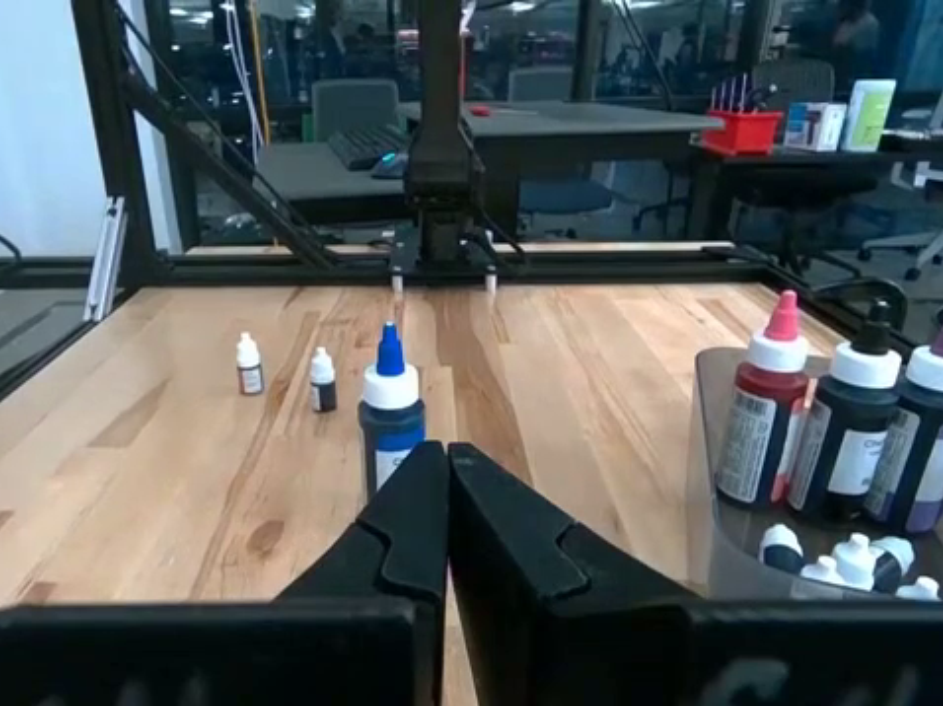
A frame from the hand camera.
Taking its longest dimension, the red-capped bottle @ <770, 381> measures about 117 millimetres.
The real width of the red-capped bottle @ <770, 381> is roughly 35 millimetres.
